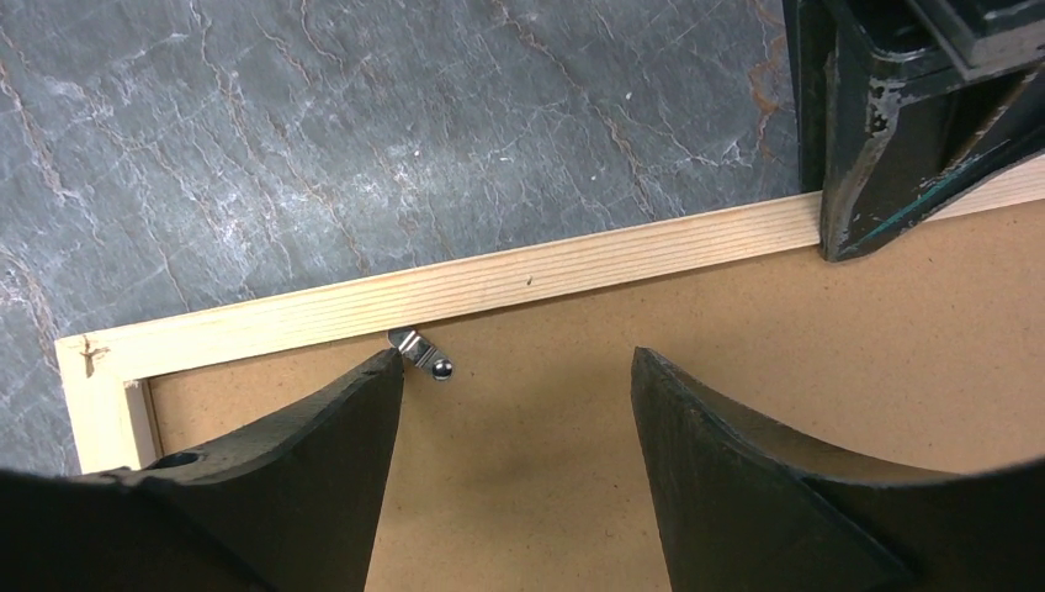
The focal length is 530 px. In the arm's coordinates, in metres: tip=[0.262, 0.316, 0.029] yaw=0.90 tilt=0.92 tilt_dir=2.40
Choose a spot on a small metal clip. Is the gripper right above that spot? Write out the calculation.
Small metal clip: at (412, 344)
Where the gripper would land: (512, 355)
Gap right in the picture: about -0.030 m
Gap up in the picture: about 0.004 m
Picture right, in the arm's axes = (cos(yaw), sin(yaw)) = (cos(0.90), sin(0.90)) = (0.622, 0.783)
Picture up, in the arm's axes = (-sin(yaw), cos(yaw)) = (-0.783, 0.622)
Move = gap right * picture right + gap up * picture up = -0.030 * (0.622, 0.783) + 0.004 * (-0.783, 0.622) = (-0.022, -0.021) m
New position = tip + move = (0.262, 0.316) + (-0.022, -0.021) = (0.240, 0.295) m
Distance to move = sqrt((-0.022)^2 + (-0.021)^2) = 0.030 m
Lined up (within 0.02 m)? 0.030 >= 0.02, so no
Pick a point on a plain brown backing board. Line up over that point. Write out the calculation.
Plain brown backing board: at (880, 348)
Where the gripper would land: (512, 355)
Gap right in the picture: about 0.116 m
Gap up in the picture: about 0.002 m
Picture right, in the arm's axes = (cos(yaw), sin(yaw)) = (cos(0.90), sin(0.90)) = (0.622, 0.783)
Picture up, in the arm's axes = (-sin(yaw), cos(yaw)) = (-0.783, 0.622)
Move = gap right * picture right + gap up * picture up = 0.116 * (0.622, 0.783) + 0.002 * (-0.783, 0.622) = (0.071, 0.092) m
New position = tip + move = (0.262, 0.316) + (0.071, 0.092) = (0.333, 0.408) m
Distance to move = sqrt(0.071^2 + 0.092^2) = 0.116 m
Lined up already (within 0.02 m)? 0.116 >= 0.02, so no
